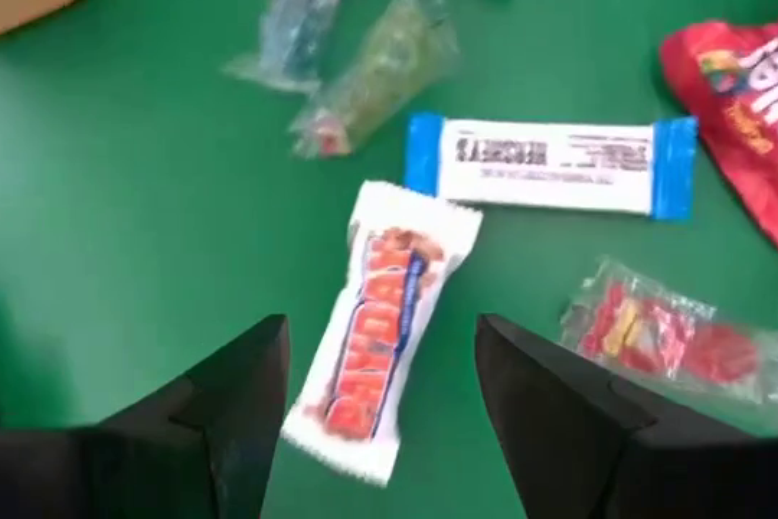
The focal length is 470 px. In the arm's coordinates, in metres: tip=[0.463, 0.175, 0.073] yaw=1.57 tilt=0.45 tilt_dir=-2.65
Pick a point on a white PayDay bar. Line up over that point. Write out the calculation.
White PayDay bar: at (382, 325)
Spot straight below the gripper: (402, 319)
Error right in the picture ≈ -0.007 m
Error up in the picture ≈ -0.002 m
Picture right, in the arm's axes = (cos(yaw), sin(yaw)) = (cos(1.57), sin(1.57)) = (0.001, 1.000)
Picture up, in the arm's axes = (-sin(yaw), cos(yaw)) = (-1.000, 0.001)
Move = error right × picture right + error up × picture up = -0.007 × (0.001, 1.000) + (-0.002) × (-1.000, 0.001) = (0.002, -0.007) m
Goal = tip + move = (0.463, 0.175) + (0.002, -0.007) = (0.465, 0.168) m
Length of the move = √(0.002² + (-0.007)²) = 0.007 m
Lined up already (within 0.02 m)? 0.007 < 0.02, so yes
